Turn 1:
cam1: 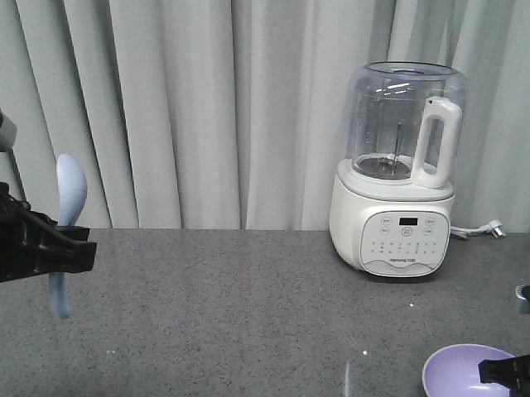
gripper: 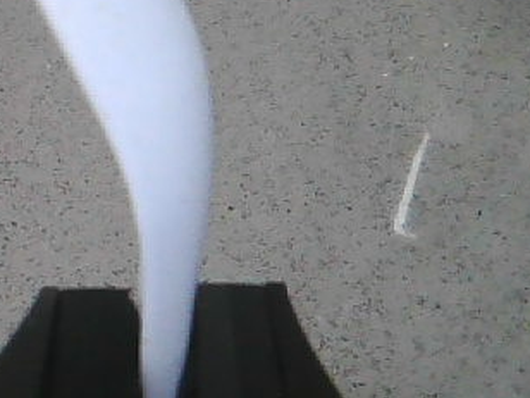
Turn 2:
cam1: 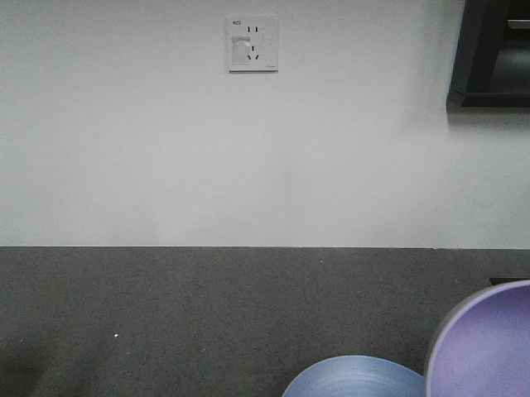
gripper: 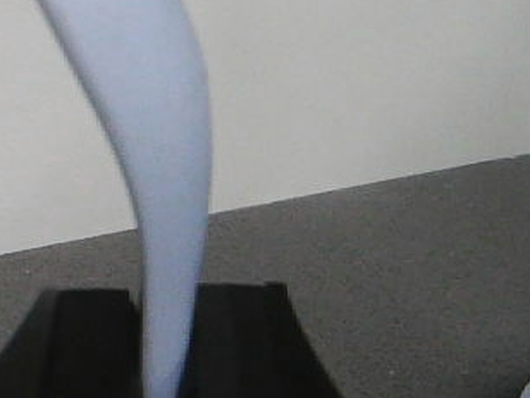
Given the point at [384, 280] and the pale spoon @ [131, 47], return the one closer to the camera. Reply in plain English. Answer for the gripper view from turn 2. The pale spoon @ [131, 47] is nearer.
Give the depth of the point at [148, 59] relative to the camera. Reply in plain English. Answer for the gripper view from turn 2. 9.1 centimetres or so.
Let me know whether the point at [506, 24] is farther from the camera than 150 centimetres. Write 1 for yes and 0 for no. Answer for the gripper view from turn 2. 0
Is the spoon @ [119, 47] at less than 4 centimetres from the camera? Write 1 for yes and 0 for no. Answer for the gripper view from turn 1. 0
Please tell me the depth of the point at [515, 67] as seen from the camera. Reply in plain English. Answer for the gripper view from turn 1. Its depth is about 54.7 centimetres.
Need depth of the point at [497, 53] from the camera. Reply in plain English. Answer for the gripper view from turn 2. Approximately 84.3 centimetres.
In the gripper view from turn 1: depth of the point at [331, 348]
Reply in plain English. It's about 42.6 centimetres away.
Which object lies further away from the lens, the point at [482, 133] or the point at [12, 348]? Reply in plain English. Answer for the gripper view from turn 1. the point at [482, 133]
